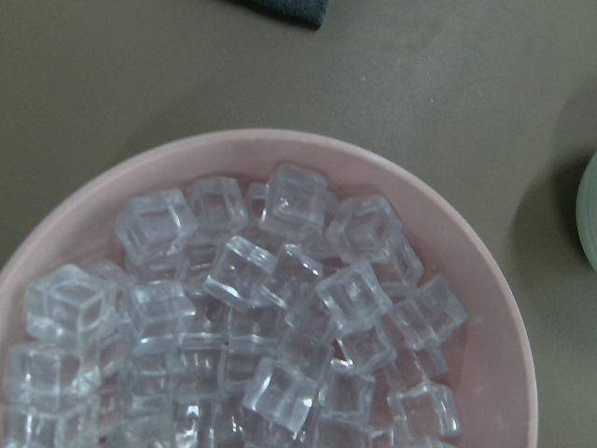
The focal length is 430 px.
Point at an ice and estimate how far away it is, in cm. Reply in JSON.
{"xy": [156, 224], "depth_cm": 16.9}
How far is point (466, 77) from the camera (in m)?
0.282
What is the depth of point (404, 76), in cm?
27.4
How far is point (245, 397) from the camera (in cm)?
19.0
